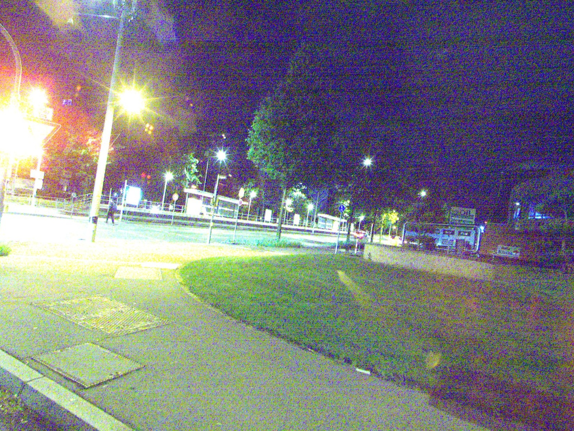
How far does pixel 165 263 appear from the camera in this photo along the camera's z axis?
9477mm

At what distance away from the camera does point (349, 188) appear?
38.6m

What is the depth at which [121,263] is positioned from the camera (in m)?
8.73

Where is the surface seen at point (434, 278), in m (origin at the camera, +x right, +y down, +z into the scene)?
(2.78, 1.14, 6.80)

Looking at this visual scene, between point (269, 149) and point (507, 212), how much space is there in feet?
164

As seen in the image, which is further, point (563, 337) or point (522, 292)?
point (522, 292)

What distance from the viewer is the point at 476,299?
5.94 meters

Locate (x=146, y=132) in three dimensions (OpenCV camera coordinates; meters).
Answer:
(-29.10, -16.50, 72.62)

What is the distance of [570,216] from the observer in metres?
11.5

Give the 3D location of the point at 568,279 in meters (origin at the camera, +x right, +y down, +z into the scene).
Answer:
(7.49, 1.66, 9.77)

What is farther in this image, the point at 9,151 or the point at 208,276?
the point at 9,151

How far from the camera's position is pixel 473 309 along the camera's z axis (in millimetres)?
5521

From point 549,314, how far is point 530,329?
873mm

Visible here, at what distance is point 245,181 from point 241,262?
6394 centimetres

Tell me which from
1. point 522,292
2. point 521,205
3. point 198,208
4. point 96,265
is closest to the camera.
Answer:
point 522,292

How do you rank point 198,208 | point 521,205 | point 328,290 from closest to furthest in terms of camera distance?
point 328,290 → point 198,208 → point 521,205

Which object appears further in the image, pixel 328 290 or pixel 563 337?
pixel 328 290

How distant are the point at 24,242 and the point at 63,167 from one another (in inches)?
1807

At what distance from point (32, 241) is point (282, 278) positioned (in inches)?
402

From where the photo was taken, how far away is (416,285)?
6.45 metres

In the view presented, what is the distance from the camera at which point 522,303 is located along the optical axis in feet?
19.5

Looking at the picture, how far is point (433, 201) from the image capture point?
2349 inches

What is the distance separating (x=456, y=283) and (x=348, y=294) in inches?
85.7
